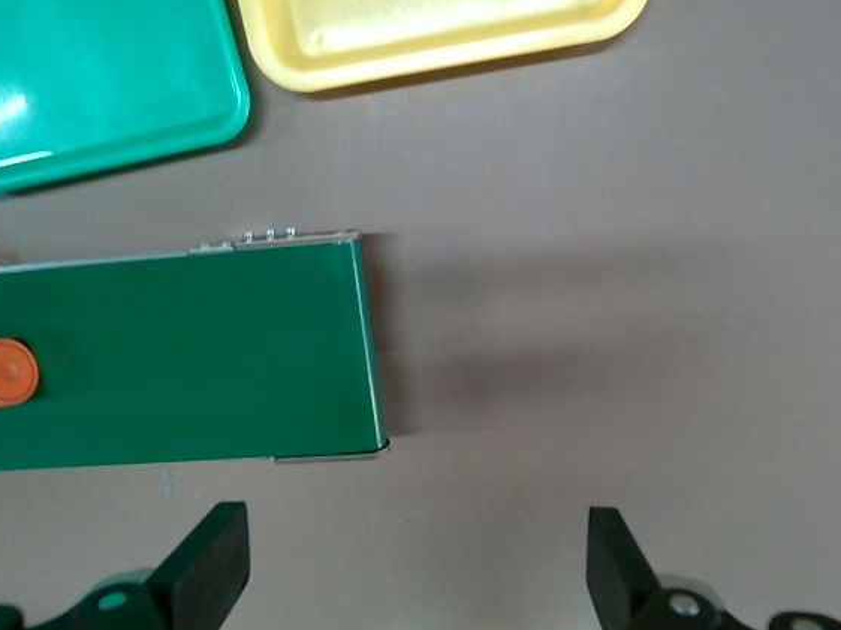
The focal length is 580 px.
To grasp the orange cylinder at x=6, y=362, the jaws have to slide left.
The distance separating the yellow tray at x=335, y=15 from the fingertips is 36.1cm.
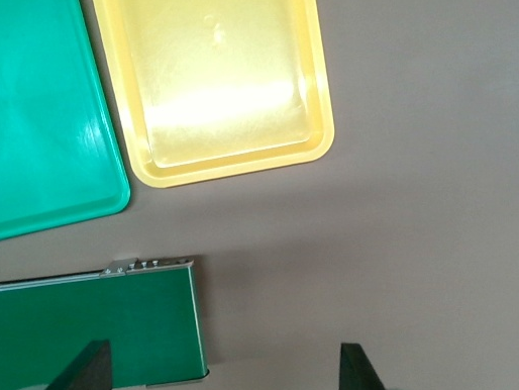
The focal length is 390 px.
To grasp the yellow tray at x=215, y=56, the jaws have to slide left.
